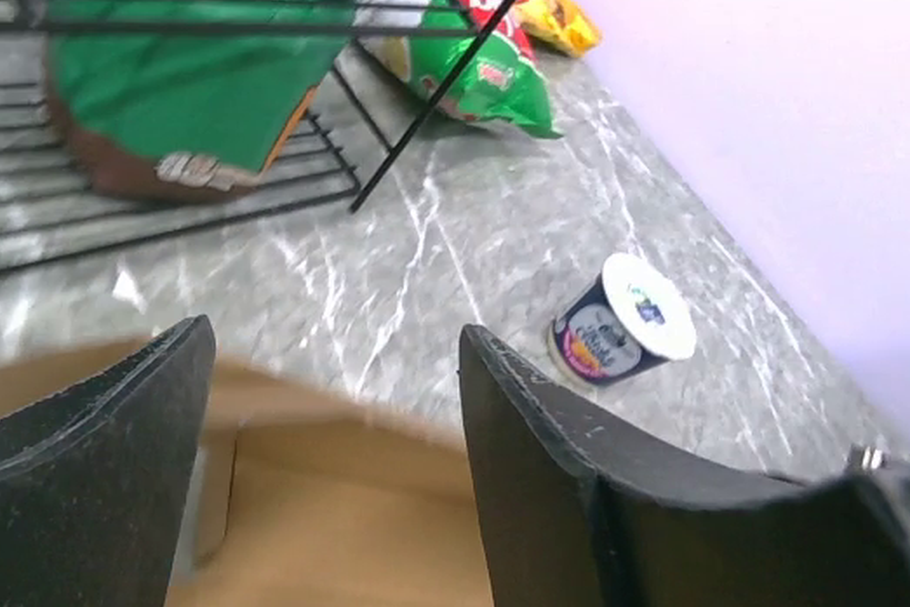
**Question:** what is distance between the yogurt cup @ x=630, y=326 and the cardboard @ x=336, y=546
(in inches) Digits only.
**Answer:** 8.1

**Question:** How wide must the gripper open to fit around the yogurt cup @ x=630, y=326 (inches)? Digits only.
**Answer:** 2.3

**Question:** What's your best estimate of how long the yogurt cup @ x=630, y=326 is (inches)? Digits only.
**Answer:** 3.4

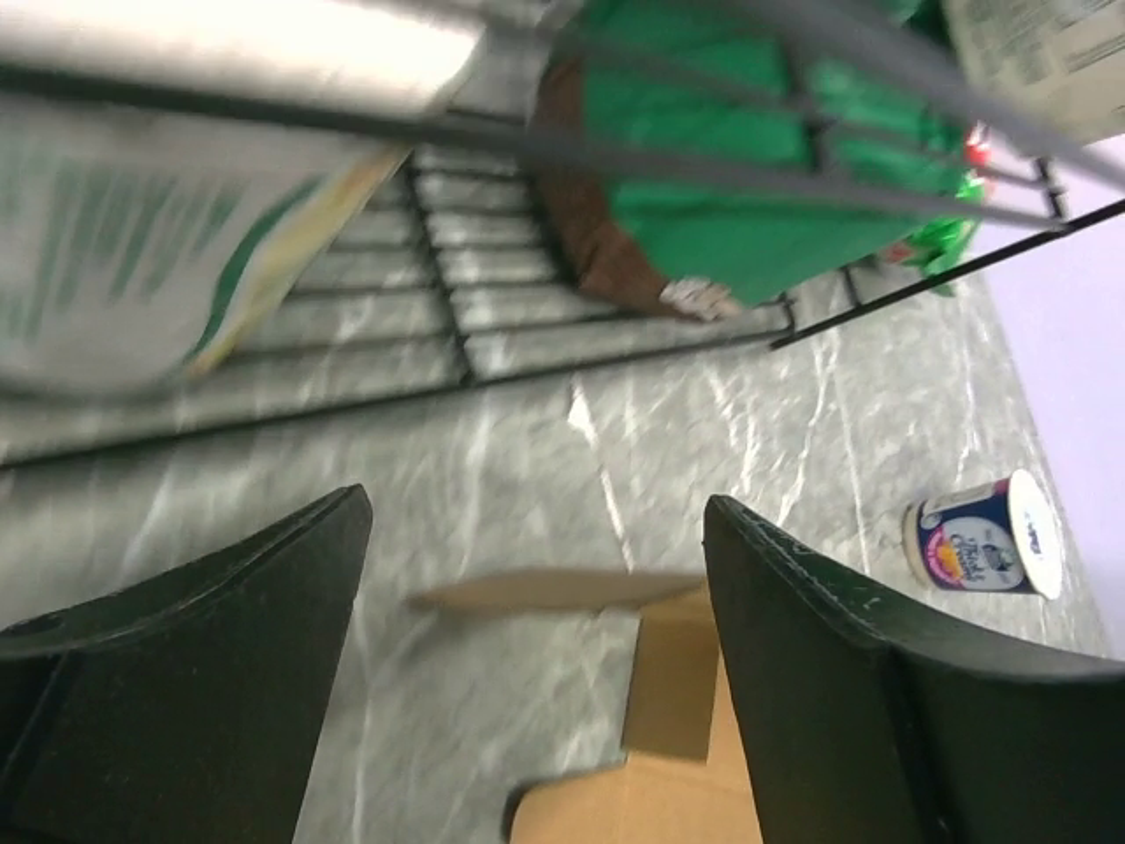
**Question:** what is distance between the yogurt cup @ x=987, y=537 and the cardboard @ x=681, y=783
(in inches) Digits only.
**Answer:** 9.3

